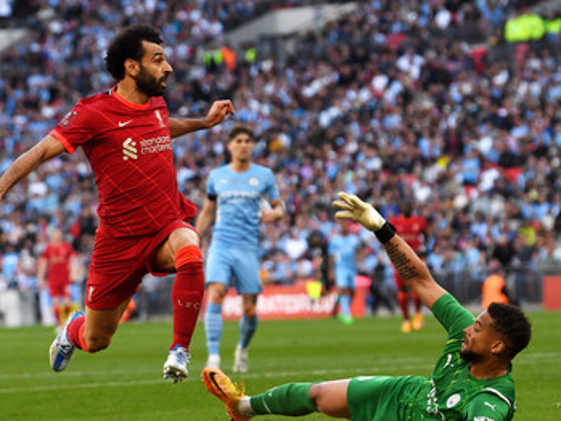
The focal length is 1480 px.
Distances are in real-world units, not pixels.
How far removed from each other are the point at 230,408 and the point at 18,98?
1634 inches

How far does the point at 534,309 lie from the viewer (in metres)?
34.7

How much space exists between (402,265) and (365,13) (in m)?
38.1

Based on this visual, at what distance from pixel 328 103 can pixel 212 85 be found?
464 centimetres

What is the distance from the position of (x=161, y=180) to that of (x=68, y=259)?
20550mm

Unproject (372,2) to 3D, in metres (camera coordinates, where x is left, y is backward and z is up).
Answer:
(-2.88, -46.68, 6.54)

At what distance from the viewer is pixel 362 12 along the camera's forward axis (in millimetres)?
46538

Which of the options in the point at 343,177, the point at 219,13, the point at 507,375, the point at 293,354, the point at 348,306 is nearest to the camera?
the point at 507,375

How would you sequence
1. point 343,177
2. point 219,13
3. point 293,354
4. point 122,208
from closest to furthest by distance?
point 122,208, point 293,354, point 343,177, point 219,13

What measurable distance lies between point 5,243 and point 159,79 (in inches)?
1348

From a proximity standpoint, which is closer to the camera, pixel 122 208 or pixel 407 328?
pixel 122 208

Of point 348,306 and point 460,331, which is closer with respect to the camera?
point 460,331

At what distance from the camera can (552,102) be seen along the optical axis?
3853 cm

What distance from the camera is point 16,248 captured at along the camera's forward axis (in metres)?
43.3

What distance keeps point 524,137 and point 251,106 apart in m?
9.72

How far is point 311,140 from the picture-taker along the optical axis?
139ft

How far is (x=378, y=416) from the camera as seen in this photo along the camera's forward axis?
830 cm

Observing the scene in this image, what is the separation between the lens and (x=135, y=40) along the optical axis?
10015 millimetres

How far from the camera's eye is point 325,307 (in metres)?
37.2

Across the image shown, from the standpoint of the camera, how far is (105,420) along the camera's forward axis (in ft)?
40.6

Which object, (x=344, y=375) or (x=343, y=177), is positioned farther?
(x=343, y=177)

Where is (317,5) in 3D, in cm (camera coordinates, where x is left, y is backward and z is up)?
(-122, -4908, 678)

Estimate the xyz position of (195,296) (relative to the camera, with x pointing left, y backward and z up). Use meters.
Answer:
(0.58, -10.04, -0.59)
